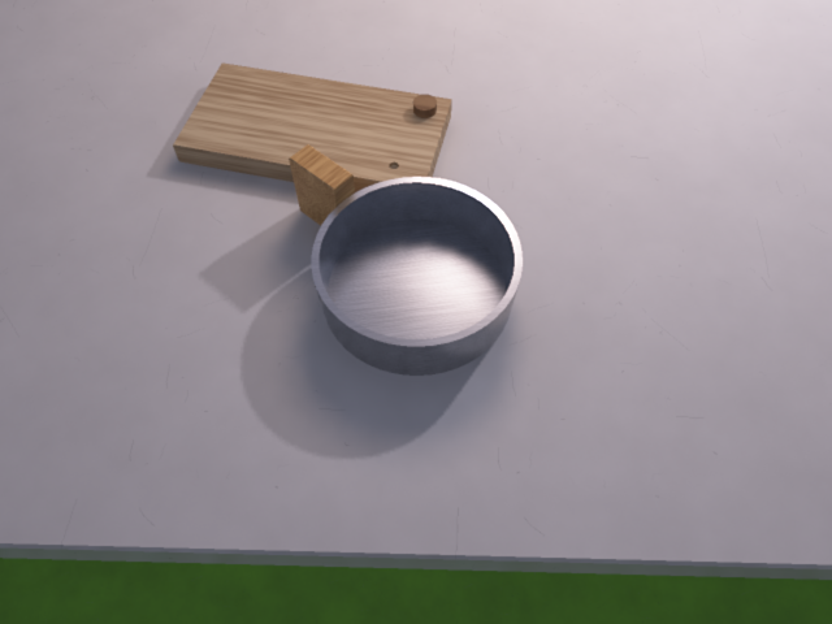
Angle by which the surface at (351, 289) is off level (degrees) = 0
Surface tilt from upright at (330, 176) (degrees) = 89
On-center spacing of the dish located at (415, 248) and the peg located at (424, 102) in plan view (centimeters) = 16
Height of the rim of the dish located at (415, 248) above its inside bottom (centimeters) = 4
